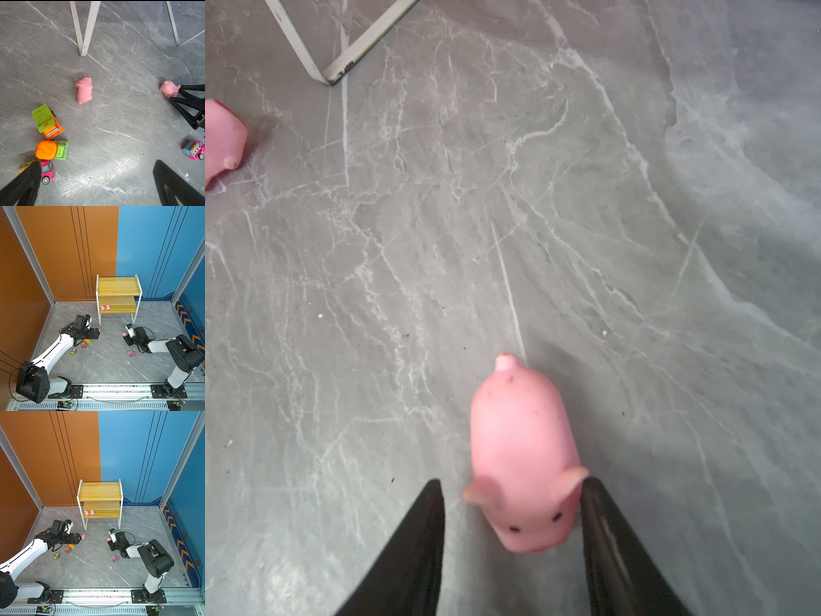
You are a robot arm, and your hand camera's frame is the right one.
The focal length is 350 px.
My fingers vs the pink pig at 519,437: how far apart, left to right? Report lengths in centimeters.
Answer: 0.3 centimeters to the right
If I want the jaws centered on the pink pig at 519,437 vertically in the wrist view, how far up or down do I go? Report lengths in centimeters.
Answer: 1.6 centimeters up
